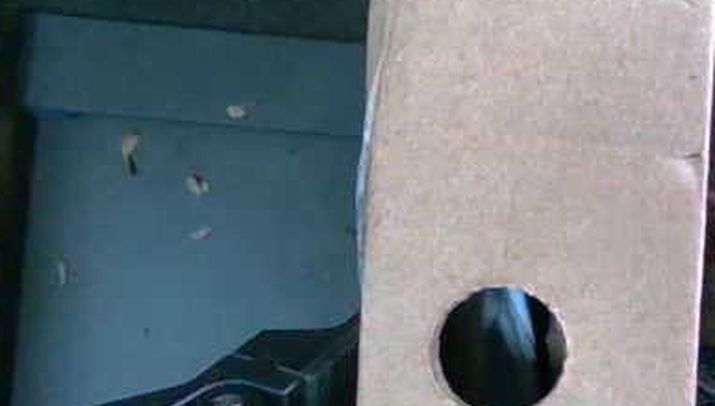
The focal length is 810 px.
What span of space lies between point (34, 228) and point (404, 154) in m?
0.297

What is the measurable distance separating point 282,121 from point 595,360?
260 mm

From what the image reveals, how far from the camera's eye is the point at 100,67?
366mm

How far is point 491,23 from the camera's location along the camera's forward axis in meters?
0.123

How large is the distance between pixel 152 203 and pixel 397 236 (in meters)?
0.268

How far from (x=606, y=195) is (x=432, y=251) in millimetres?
27

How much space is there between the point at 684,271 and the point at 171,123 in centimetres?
29.2

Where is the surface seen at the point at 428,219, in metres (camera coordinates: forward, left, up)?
(0.121, -0.011, -0.003)

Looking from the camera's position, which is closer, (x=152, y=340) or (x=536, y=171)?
(x=536, y=171)

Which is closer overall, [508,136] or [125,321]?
[508,136]

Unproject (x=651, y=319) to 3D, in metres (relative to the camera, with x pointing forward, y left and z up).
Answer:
(0.115, -0.044, -0.017)

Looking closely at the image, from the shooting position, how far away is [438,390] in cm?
11.9

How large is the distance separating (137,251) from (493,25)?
280 mm

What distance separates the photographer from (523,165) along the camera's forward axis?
4.72 inches

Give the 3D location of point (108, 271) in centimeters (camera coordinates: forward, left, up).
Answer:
(37.2, 11.0, -3.1)

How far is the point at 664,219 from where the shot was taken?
11.6cm

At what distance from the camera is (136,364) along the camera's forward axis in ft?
1.213

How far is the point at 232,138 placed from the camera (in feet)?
1.212

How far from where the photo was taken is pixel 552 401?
0.116 m

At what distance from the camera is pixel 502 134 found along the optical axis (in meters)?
0.121

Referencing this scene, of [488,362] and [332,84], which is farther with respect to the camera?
[332,84]
